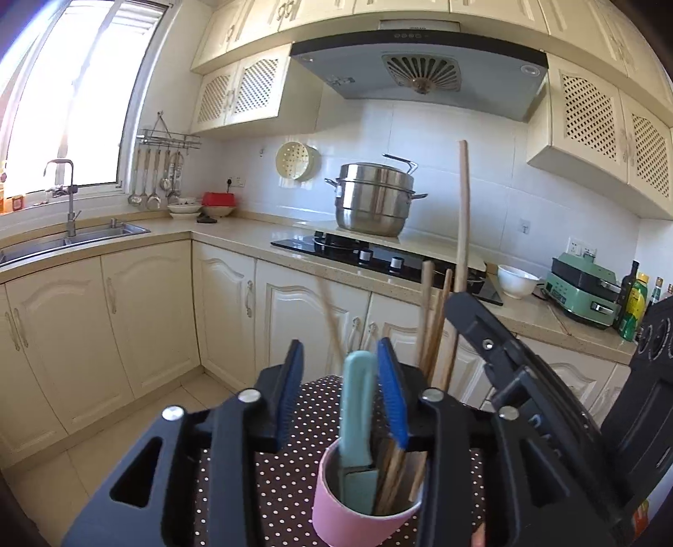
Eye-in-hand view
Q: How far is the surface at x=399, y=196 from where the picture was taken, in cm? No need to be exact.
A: 84cm
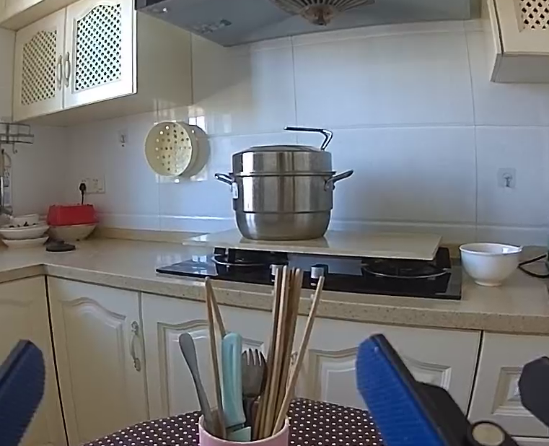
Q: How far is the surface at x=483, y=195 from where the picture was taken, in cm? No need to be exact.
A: 124cm
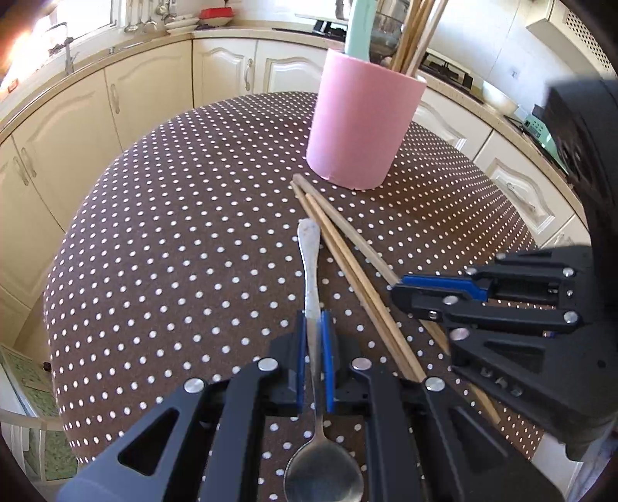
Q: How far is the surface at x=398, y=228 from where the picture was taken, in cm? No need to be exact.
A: 18cm
